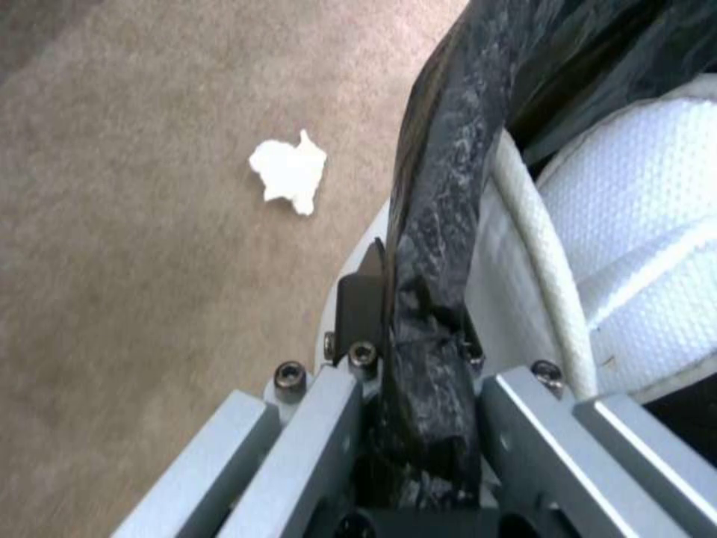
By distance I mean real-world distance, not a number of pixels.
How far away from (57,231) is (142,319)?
0.390 ft

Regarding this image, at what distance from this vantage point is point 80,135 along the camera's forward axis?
0.436 metres

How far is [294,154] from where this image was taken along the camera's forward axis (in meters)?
0.497

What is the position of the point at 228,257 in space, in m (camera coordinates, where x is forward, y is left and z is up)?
(0.444, 0.155, 0.009)

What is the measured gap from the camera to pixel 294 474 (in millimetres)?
65

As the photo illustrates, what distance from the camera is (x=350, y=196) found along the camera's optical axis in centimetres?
51.9

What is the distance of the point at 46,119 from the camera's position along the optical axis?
1.414 ft

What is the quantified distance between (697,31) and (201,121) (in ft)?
1.608

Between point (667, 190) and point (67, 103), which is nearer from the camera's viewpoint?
point (667, 190)

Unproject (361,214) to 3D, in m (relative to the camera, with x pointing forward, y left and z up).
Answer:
(0.514, -0.005, 0.056)

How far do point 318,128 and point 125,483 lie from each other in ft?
1.305

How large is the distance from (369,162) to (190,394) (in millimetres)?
332

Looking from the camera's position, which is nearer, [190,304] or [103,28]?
[190,304]

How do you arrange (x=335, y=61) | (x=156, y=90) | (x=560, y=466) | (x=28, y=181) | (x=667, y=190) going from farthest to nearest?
(x=335, y=61), (x=156, y=90), (x=28, y=181), (x=667, y=190), (x=560, y=466)

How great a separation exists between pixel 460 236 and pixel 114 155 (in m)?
0.487

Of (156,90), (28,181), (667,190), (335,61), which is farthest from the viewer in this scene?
(335,61)

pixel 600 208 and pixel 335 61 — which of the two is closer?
pixel 600 208

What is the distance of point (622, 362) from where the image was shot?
0.512ft

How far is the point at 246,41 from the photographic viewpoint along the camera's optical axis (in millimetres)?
547

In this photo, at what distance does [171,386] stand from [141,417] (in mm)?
34

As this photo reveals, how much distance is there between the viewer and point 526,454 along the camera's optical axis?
7.6 cm

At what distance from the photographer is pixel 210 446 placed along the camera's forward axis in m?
0.071

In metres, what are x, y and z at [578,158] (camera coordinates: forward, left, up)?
(0.172, -0.105, 0.039)
